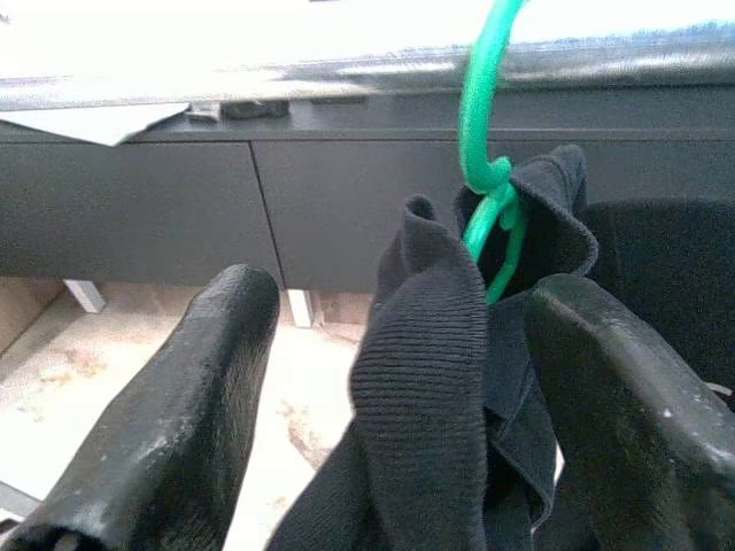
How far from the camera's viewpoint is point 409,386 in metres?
0.07

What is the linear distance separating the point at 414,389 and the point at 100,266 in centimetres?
97.9

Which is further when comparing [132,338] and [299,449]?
[132,338]

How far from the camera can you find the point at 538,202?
0.343 feet

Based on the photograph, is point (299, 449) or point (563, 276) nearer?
point (563, 276)

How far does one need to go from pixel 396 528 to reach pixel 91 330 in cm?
118.7

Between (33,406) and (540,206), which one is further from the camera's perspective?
(33,406)

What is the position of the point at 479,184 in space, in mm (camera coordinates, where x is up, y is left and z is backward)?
(19, -23, -93)

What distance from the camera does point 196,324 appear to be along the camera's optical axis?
0.237ft

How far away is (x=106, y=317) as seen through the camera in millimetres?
1091

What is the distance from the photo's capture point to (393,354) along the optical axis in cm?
7.6

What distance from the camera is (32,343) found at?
3.445 feet

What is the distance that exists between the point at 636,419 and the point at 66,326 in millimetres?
1266

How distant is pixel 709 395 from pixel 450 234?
49 mm

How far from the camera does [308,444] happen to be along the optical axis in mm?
811

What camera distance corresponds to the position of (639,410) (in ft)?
0.20

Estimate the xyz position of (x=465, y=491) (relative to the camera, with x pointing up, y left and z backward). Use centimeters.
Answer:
(-3.3, -1.5, -7.1)

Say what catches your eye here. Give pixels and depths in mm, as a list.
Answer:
- green hook [474, 124]: 86 mm
